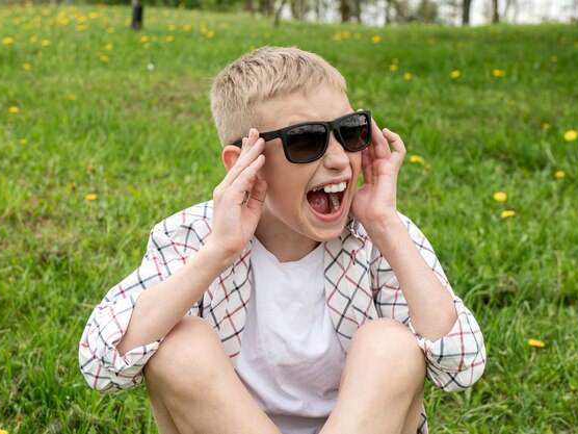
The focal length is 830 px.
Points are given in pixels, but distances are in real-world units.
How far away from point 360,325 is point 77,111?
11.1 ft

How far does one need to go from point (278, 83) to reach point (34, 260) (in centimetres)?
168

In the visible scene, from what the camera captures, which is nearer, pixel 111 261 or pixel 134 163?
pixel 111 261

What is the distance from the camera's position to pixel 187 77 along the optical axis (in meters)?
6.03

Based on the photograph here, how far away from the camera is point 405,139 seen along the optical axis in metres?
4.66

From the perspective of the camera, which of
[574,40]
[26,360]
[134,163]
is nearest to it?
[26,360]

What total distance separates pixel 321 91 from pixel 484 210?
206cm

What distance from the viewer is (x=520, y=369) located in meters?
2.60

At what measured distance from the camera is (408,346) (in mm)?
1718

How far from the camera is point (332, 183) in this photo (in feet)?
5.90

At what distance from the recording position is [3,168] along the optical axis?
3982 mm

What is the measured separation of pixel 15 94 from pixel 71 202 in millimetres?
1853

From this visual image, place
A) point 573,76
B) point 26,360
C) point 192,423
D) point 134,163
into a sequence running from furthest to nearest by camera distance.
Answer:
point 573,76 → point 134,163 → point 26,360 → point 192,423

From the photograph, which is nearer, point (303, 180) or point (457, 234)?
point (303, 180)

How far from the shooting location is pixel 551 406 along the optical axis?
2435 millimetres

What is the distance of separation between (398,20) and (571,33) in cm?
2562

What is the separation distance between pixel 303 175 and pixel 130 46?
5.73m

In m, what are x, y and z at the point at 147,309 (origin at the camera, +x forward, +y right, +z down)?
(1.71, -0.29, 0.19)

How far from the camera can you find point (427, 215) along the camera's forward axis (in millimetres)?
3629

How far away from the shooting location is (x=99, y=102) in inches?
206

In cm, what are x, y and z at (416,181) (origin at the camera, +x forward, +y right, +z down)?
(405, 62, -17)

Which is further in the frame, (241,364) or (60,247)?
(60,247)

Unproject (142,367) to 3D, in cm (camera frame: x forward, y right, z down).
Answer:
(173, -30, 31)
